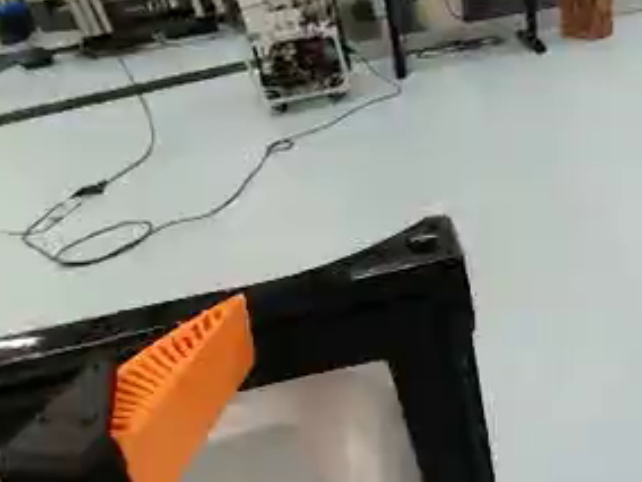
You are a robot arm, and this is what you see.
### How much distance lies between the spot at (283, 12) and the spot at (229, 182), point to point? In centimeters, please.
104.6 centimeters

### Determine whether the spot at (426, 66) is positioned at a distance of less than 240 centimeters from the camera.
no

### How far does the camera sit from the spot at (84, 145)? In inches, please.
136.8 inches

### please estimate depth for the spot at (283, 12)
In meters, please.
2.915 meters

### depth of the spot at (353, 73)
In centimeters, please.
365.9 centimeters

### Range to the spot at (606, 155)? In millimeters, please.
1878 millimeters

